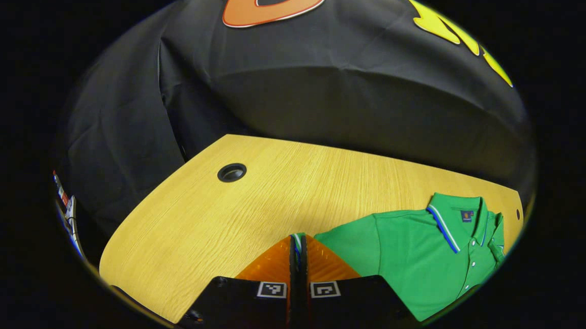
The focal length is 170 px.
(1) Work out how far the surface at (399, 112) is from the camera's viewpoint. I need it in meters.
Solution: approximately 0.229 m
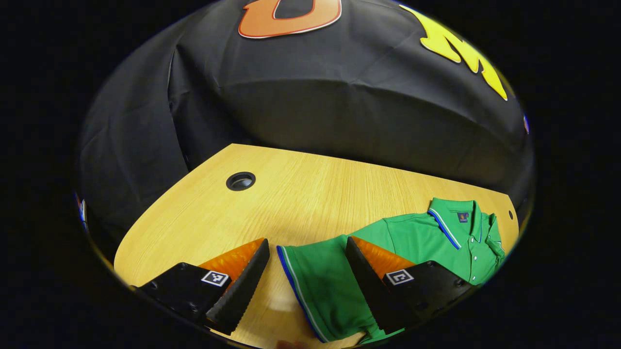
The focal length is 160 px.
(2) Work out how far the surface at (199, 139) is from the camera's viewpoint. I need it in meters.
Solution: approximately 0.392 m
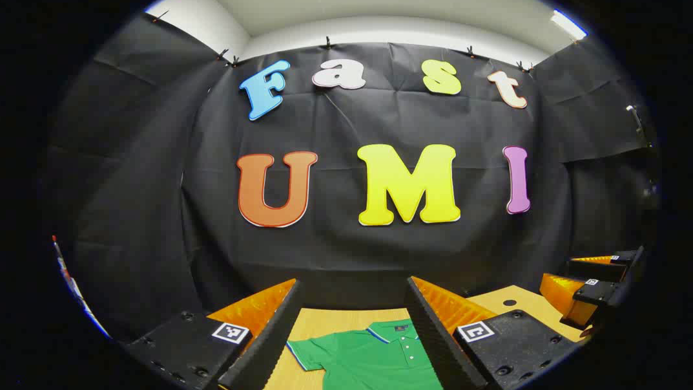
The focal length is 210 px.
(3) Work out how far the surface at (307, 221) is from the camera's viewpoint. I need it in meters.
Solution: approximately 0.670 m
